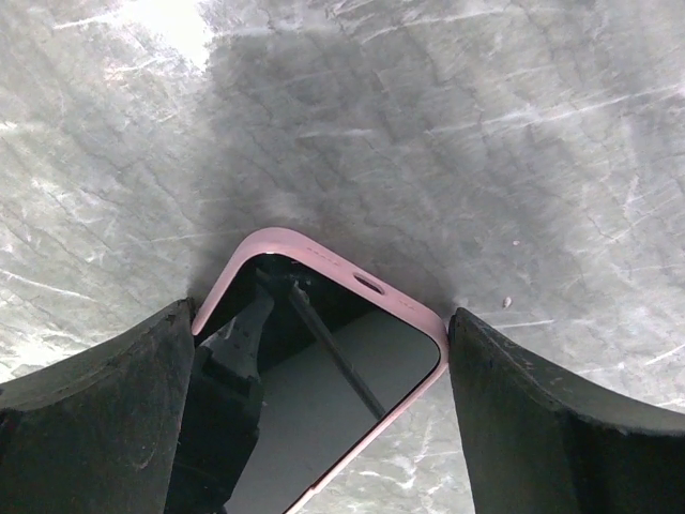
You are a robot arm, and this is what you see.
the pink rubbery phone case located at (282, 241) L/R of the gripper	Left.
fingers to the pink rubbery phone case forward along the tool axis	0.6 cm.
